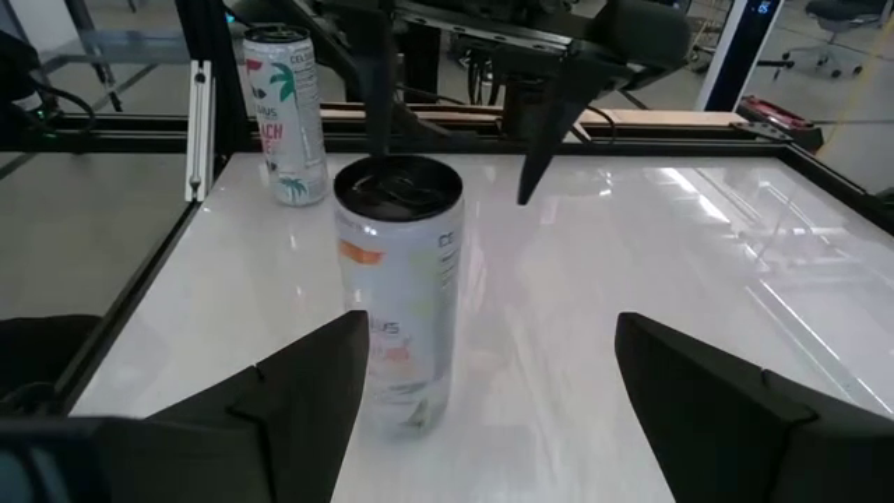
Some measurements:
(1) alignment move for the can at column 281, row 64?
Solution: 0.153 m left; 0.071 m up
(2) Need the left-right offset of the black lid at column 393, row 187 wrt the fingertips.
Solution: 0.035 m left
(3) what's the forward distance to the black lid at column 393, row 187 from the fingertips along the gripper's axis
Solution: 0.088 m
(4) In camera terms, does the TCP go up or down to point at the black lid at column 393, row 187?
Solution: Up
